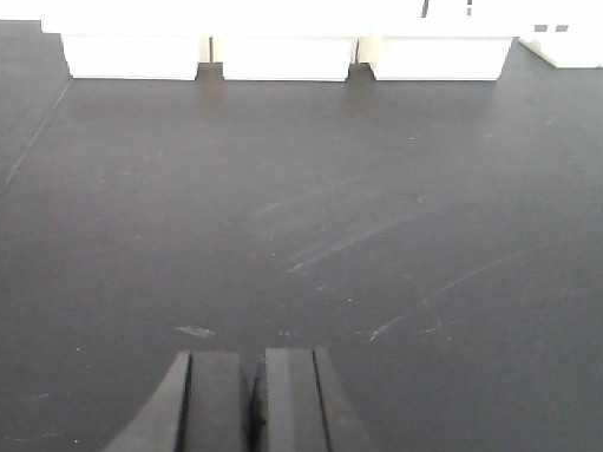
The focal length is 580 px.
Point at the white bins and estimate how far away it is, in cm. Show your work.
Position in the image: (283, 57)
Endpoints: (215, 33), (367, 33)
Apparent span = 367 - 215 = 152 px
Actual span ≈ 14.7 cm
Distance from the camera = focal length × actual span / apparent span = 580 × 14.7 / 152 = 56.1 cm
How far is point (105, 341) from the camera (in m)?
0.307
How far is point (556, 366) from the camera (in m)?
0.296
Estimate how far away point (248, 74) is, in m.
0.609
